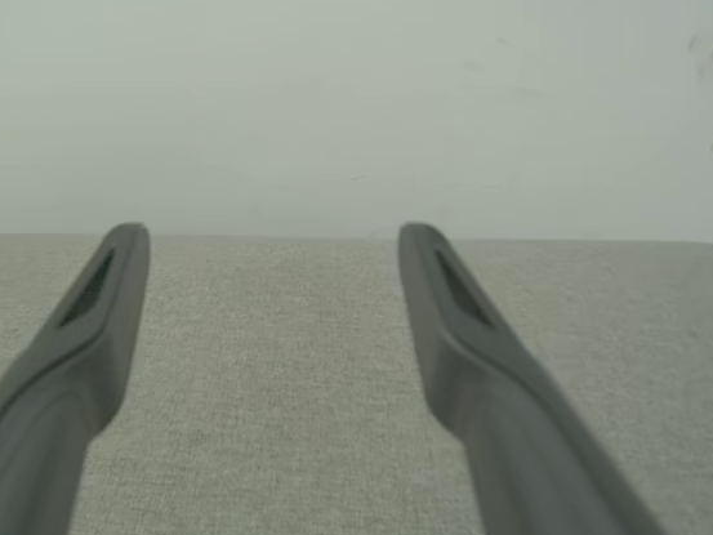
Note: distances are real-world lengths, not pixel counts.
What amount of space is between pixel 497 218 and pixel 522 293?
28.7cm

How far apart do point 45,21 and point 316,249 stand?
389 mm

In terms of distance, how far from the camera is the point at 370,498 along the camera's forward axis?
27.6cm

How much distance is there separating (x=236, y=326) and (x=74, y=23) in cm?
41.8

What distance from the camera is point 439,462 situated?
29.3cm

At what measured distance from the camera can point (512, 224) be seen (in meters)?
0.70

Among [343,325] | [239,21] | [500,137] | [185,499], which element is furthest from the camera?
[500,137]

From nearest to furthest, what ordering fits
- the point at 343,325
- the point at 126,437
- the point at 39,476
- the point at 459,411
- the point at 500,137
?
the point at 39,476 < the point at 459,411 < the point at 126,437 < the point at 343,325 < the point at 500,137

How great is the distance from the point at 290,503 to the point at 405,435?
0.07 m

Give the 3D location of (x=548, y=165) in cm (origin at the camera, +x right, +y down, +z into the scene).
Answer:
(19.5, -10.6, 66.9)

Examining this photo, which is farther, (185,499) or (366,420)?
(366,420)

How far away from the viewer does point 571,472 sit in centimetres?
7.0

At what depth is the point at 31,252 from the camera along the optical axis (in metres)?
0.47

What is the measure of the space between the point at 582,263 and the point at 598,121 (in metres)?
0.24

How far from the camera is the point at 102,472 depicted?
0.27 m

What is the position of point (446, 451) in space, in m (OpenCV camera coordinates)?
(0.039, 0.082, 0.299)

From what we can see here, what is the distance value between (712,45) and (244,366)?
0.54 meters

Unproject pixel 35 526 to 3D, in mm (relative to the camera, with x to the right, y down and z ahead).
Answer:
(-34, 28, 65)

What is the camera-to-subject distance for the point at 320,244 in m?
0.49

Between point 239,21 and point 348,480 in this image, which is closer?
point 348,480

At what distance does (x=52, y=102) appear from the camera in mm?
629

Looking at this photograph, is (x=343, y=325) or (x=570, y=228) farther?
(x=570, y=228)

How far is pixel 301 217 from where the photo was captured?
69.7 centimetres
